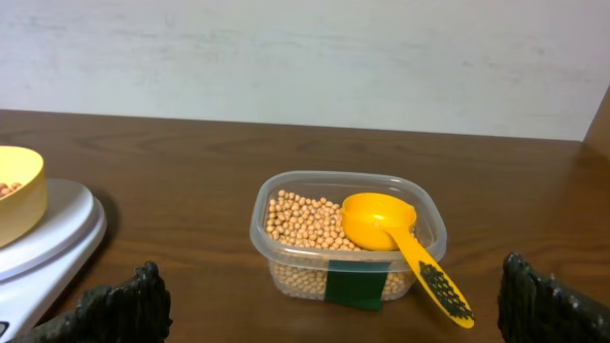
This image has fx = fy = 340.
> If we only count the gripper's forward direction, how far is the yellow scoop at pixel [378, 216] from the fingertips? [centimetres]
17.2 centimetres
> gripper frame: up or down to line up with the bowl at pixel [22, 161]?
Down
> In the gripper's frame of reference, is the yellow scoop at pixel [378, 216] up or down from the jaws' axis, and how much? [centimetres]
Down: 7.5 centimetres
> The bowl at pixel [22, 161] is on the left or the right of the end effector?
Left
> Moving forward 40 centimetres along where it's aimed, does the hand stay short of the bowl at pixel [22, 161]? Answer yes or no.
No
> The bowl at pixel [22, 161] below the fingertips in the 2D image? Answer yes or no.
No
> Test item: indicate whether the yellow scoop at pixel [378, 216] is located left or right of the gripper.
Right
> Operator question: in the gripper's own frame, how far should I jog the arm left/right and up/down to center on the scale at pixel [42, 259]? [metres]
Left: 0.229 metres, down: 0.098 metres
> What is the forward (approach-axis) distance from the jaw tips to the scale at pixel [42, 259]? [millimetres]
142 millimetres
